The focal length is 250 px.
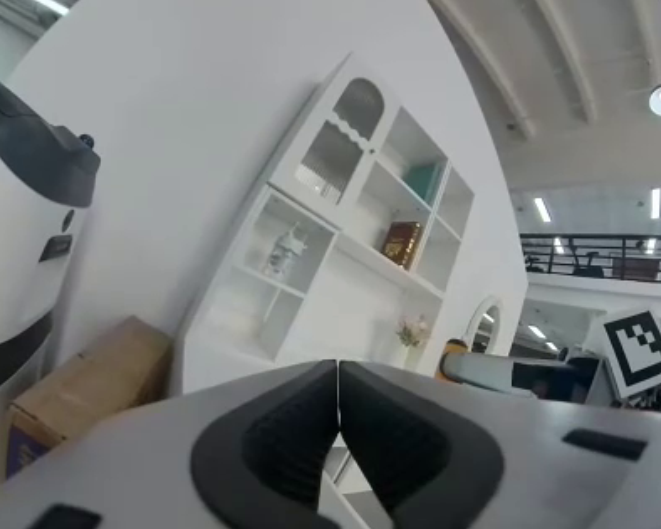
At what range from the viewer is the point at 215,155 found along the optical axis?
33.45 inches

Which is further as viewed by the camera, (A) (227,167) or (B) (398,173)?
(B) (398,173)

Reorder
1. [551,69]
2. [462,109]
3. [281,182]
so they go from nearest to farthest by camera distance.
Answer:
[281,182] < [462,109] < [551,69]

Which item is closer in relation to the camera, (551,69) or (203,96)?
(203,96)

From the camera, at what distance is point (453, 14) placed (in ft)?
10.17

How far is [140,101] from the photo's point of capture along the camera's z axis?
2.235 feet

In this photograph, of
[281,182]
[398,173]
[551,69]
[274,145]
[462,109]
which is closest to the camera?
[281,182]

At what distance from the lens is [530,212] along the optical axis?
510.2cm

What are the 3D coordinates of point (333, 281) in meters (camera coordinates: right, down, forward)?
(0.011, 0.078, 1.164)

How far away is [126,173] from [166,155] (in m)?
0.15

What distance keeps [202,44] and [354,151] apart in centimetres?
77.6

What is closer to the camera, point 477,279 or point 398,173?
point 398,173

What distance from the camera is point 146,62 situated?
0.66 m

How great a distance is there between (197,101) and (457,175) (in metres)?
1.26

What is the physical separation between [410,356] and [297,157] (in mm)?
1036

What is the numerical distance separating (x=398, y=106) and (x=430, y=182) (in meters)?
0.39

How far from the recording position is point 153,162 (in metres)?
0.74

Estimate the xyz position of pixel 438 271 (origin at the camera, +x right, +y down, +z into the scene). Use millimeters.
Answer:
(574, 42, 1290)

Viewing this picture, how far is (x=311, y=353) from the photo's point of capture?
1.15 m

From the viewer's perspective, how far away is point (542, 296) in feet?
12.24

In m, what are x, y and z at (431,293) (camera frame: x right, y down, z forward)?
(0.493, 0.145, 1.189)

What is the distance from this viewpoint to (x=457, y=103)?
61.25 inches

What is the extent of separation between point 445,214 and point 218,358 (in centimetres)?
134.8
